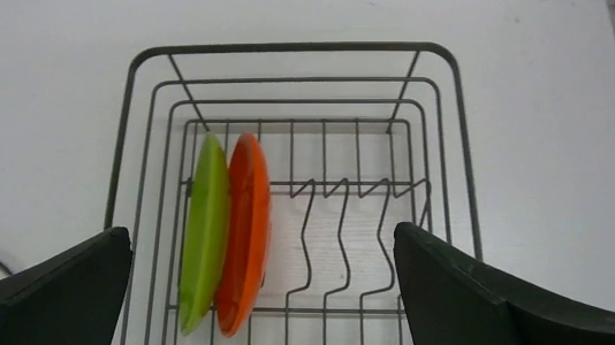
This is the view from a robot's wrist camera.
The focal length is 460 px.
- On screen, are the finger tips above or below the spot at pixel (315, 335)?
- In the image, the finger tips are above the spot at pixel (315, 335).
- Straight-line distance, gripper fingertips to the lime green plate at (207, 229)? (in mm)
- My estimate: 135 mm.
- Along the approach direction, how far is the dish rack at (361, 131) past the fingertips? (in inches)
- 9.2 in more.
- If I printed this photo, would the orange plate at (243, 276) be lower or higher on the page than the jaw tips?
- The orange plate at (243, 276) is lower in the photo.
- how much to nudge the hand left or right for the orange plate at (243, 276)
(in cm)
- About 1.5 cm to the left.
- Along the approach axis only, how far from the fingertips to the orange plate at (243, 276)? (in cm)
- Still 5.0 cm.
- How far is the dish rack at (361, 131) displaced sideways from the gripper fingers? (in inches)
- Something like 3.4 in to the right.
